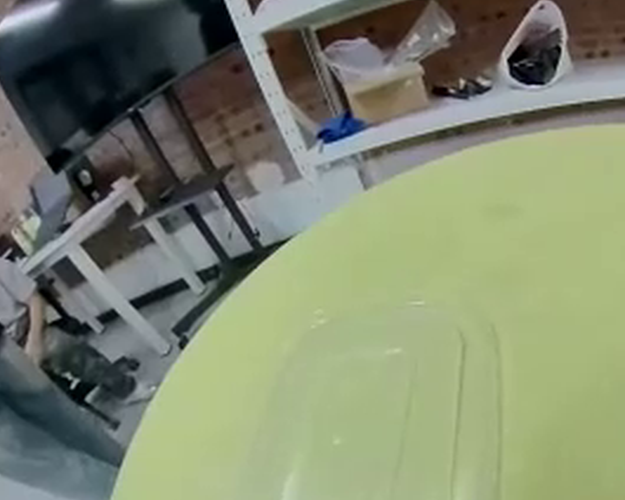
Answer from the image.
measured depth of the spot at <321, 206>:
131cm
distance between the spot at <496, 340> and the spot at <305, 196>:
193cm
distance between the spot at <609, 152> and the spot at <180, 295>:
253cm
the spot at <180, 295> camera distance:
248cm
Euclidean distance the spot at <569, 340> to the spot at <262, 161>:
199cm
